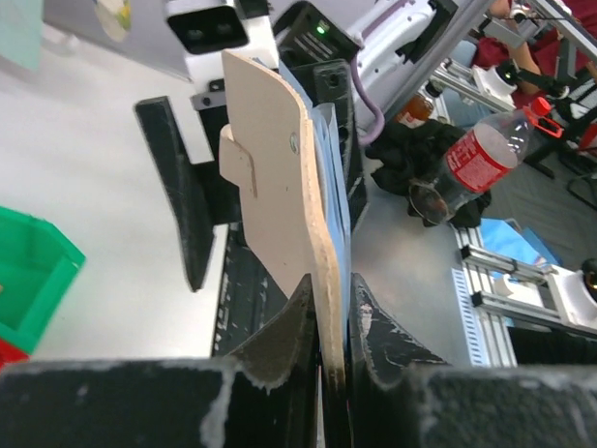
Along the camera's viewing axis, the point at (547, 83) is 116 centimetres out.
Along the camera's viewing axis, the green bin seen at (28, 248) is 49 centimetres out.
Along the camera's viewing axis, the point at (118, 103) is 70 centimetres out.
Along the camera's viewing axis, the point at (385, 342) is 8 centimetres out.
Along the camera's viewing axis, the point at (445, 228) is 91 centimetres out.
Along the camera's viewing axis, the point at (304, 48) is 33 centimetres out.
